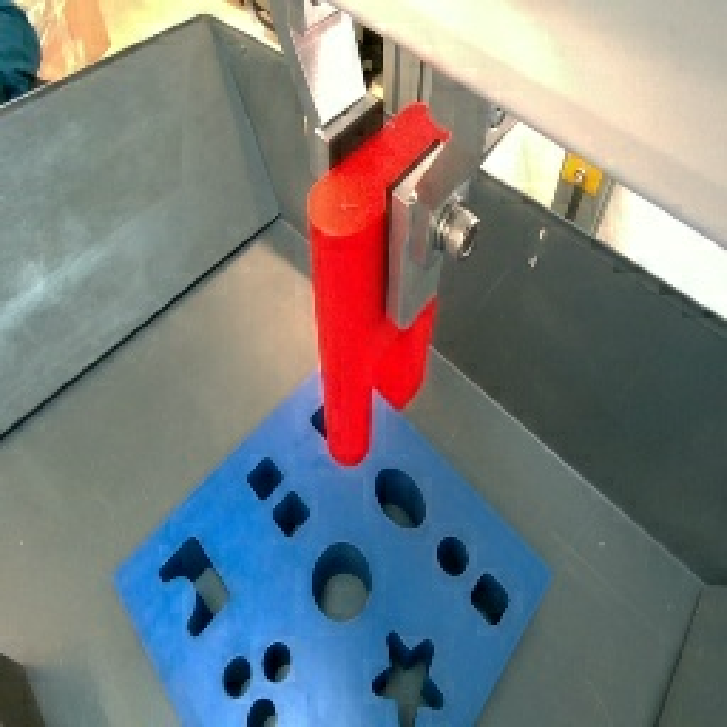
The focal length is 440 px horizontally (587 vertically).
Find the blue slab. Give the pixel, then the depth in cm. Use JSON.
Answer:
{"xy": [313, 583], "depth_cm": 32.1}

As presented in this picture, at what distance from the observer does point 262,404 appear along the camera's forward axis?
44.7 centimetres

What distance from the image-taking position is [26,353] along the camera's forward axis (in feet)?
1.424

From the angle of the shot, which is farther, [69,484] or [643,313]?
[69,484]

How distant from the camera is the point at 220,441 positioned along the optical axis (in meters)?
0.426

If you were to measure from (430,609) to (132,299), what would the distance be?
15.51 inches

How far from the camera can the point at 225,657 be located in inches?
11.50

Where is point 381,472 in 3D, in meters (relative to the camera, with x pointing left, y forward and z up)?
(-0.022, 0.359, -0.067)

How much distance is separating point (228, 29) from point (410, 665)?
52.4 centimetres

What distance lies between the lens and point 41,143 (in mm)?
426

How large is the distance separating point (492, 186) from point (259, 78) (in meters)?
0.296

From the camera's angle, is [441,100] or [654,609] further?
[654,609]

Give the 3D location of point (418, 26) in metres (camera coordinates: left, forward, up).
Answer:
(-0.011, 0.079, 0.046)

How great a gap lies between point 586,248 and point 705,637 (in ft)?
0.771

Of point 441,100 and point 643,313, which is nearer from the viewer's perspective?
point 441,100

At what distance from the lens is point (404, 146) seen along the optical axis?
132 millimetres

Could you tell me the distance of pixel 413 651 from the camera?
0.298 metres

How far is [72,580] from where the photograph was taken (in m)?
0.364
